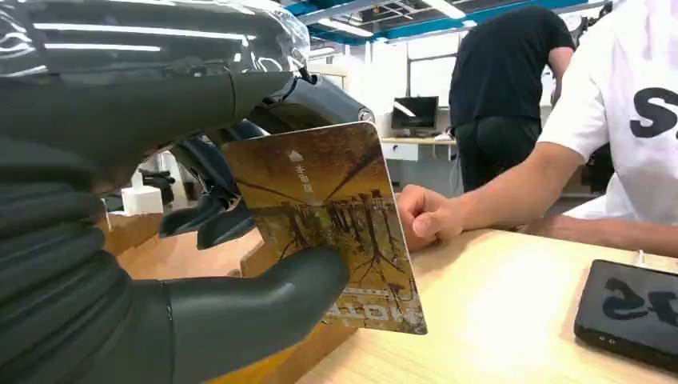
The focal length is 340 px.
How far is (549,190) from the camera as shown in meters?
0.475

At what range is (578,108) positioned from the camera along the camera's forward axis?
486mm
